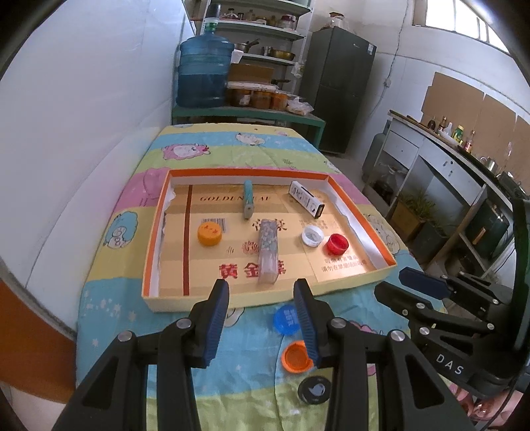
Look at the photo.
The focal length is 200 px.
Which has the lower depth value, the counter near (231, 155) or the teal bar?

the teal bar

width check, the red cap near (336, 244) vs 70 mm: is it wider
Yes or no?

no

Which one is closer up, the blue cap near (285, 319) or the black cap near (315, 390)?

the black cap

